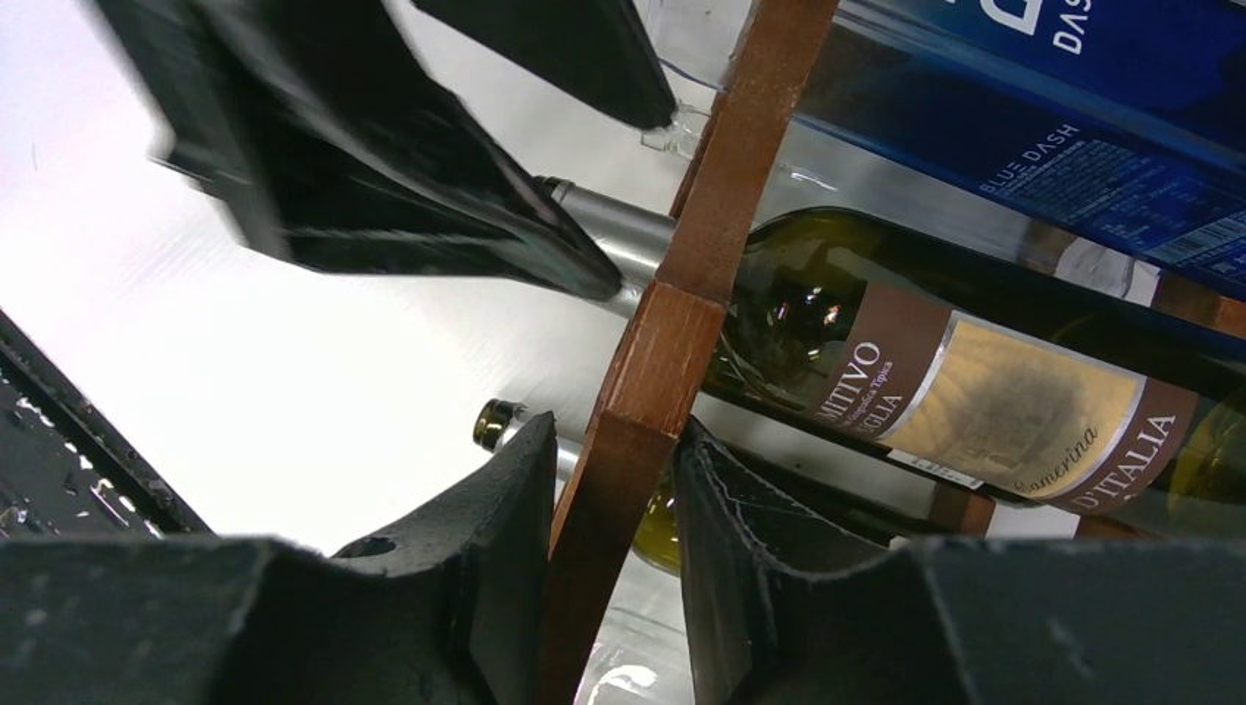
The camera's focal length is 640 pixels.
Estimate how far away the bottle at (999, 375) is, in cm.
20.7
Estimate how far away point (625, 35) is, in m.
0.152
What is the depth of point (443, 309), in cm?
37.5
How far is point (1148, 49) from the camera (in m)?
0.189
